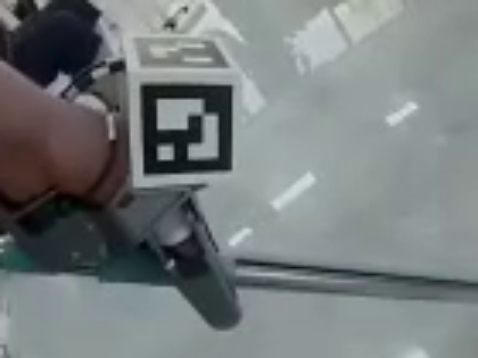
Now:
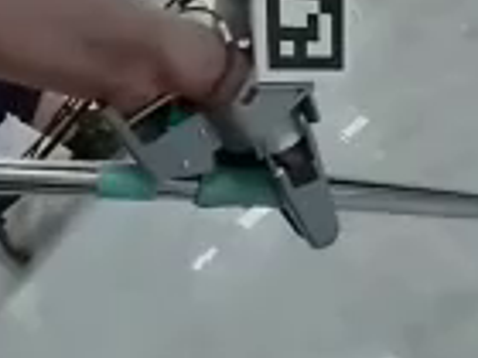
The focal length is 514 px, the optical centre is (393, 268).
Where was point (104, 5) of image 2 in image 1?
moved
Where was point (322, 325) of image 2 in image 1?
[372, 309]
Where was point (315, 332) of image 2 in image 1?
[365, 316]
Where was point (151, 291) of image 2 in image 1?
hidden
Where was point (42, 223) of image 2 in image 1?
hidden
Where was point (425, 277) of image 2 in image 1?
out of view
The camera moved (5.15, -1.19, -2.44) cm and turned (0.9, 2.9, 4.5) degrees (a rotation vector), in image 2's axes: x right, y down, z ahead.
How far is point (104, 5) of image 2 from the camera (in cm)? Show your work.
Match in image 1: it moved, so can't triangulate
Depth by eye ~ 24.2 cm
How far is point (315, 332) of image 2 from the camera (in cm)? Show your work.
Match in image 1: (365, 316)
Lens distortion: small
With the camera's turn undone = (365, 316) rotated by (-0.9, -2.9, -4.5) degrees = (343, 327)
Shift in x = 343 - 315 = 28 px
Pixels from centre = 343 - 393 = -50 px
Depth = (focal length * move right - pixels from centre * move ahead) / shift = (514 * 5.15 - (-50) * (-2.44)) / 28 = (2647.1 - 122) / 28 = 2525.1 / 28 = 90.2 cm
